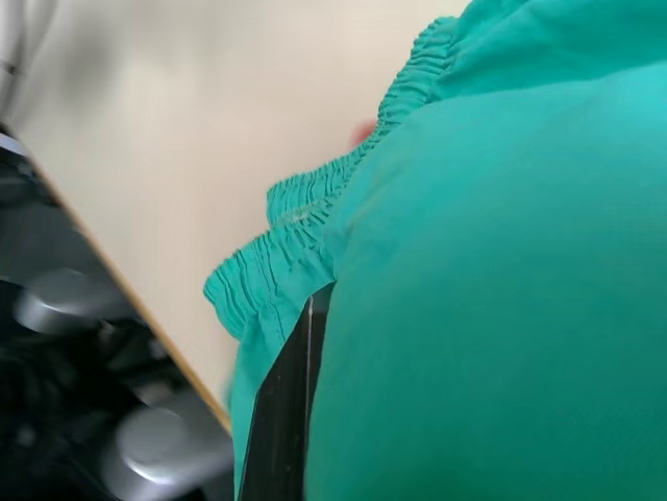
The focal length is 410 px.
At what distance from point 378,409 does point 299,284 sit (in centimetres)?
5.3

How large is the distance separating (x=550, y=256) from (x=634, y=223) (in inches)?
0.57

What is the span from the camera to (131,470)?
1.200ft

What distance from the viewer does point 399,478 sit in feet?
0.198

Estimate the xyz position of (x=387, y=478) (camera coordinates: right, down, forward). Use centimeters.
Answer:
(0.8, 3.5, 6.1)

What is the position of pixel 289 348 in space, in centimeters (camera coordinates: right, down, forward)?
(-0.8, 1.8, 7.3)

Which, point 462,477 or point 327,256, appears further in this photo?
point 327,256

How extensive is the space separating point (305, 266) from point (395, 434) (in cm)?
6.0

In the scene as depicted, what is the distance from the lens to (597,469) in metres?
0.052

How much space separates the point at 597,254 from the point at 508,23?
0.074 metres

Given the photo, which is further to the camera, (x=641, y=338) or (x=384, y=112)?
(x=384, y=112)

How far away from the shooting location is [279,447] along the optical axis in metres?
0.062

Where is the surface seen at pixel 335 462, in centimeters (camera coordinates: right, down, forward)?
(0.0, 3.4, 6.4)

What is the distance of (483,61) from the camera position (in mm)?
112

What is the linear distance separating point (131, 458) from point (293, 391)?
38.8cm

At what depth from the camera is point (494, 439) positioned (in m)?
0.059

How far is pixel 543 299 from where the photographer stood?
6.8 cm

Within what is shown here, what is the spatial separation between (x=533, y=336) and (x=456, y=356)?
0.040ft

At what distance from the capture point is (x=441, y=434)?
2.43 inches

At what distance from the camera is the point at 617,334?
0.195ft

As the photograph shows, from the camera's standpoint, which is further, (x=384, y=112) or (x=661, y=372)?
(x=384, y=112)
